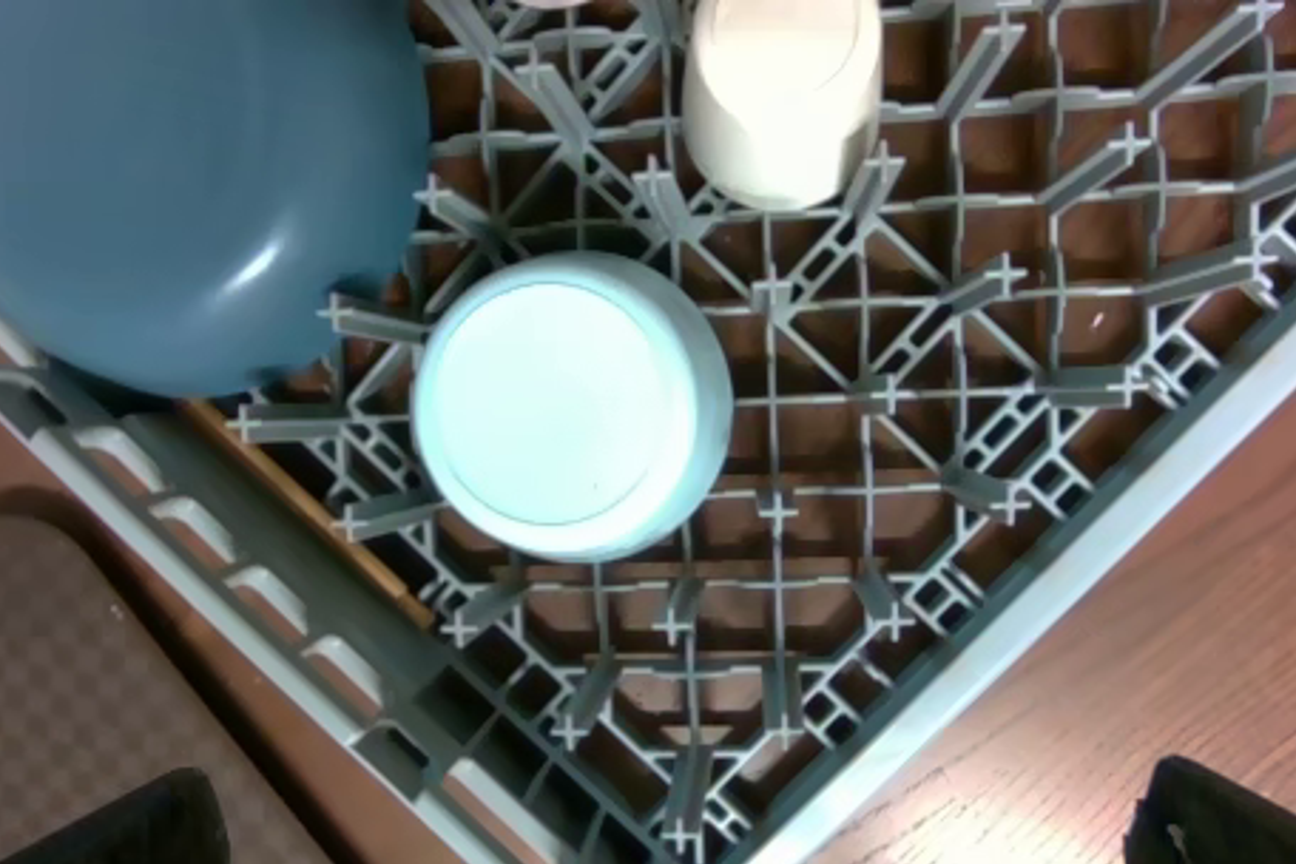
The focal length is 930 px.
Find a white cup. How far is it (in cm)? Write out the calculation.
Pixel: (780, 83)
Endpoints: (686, 105), (876, 105)
Apparent span = 876 - 686 = 190 px
True span ≈ 6.2 cm
Distance = focal length · true span / apparent span = 930 · 6.2 / 190 = 30.3 cm
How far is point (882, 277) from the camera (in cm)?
37.5
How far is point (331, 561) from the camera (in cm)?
39.3
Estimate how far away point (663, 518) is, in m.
0.326
